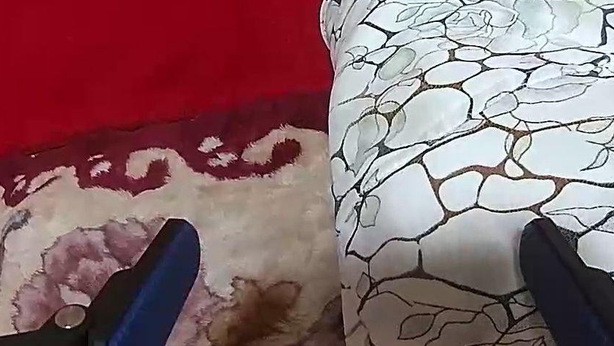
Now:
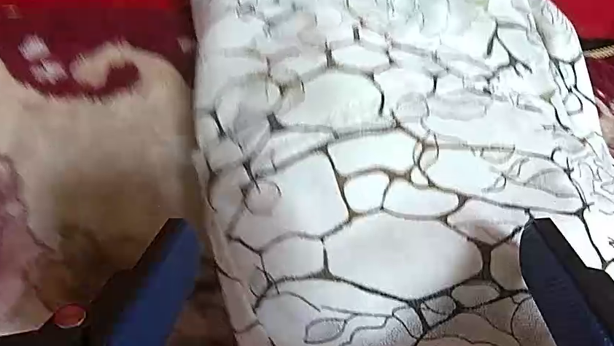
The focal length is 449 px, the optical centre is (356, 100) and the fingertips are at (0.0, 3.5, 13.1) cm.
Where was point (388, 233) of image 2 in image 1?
[480, 227]
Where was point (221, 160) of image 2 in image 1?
[343, 189]
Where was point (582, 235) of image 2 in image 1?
out of view
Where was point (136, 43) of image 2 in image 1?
[297, 123]
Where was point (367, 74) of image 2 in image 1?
[456, 85]
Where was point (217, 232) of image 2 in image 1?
[340, 251]
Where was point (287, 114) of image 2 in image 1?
[393, 138]
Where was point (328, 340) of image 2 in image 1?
[419, 335]
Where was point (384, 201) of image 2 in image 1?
[479, 197]
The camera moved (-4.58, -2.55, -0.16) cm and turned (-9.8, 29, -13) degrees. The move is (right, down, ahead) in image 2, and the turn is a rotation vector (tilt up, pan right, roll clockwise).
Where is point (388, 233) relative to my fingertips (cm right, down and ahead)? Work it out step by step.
Match in image 1: (480, 227)
Lens distortion: small
With the camera's turn undone = (480, 227) rotated by (9.8, -29, 13) degrees = (226, 144)
Disparity in x = 226 - 388 = -162 px
Pixels from centre = 226 - 356 = -130 px
Depth = (focal length × move right - pixels from centre × move ahead) / disparity = (449 × (-4.58) - (-130) × (-0.16)) / (-162) = (-2056.42 - 20.8) / (-162) = -2077.22 / (-162) = 12.8 cm
Right of the camera = (x - centre x) × depth / focal length = (388 - 356) × 12.8 / 449 = 0.9 cm
Down from the camera = (y - centre y) × depth / focal length = (233 - 100) × 12.8 / 449 = 3.8 cm
Offset = (right, down, depth) - fingertips = (0.9, 3.8, 12.8) - (0.0, 3.5, 13.1) = (0.9, 0.3, -0.3) cm
Between the fingers? yes
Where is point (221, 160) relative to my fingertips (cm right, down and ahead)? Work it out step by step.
Match in image 1: (343, 189)
Lens distortion: small
With the camera's turn undone = (343, 189) rotated by (9.8, -29, 13) degrees = (79, 83)
Disparity in x = 79 - 221 = -142 px
Pixels from centre = 79 - 356 = -277 px
Depth = (focal length × move right - pixels from centre × move ahead) / disparity = (449 × (-4.58) - (-277) × (-0.16)) / (-142) = (-2056.42 - 44.32) / (-142) = -2100.74 / (-142) = 14.8 cm
Right of the camera ≈ -4.6 cm
Down from the camera ≈ 2.0 cm
Offset = (right, down, depth) - fingertips = (-4.6, 2.0, 14.8) - (0.0, 3.5, 13.1) = (-4.6, -1.5, 1.7) cm
Between the fingers? no
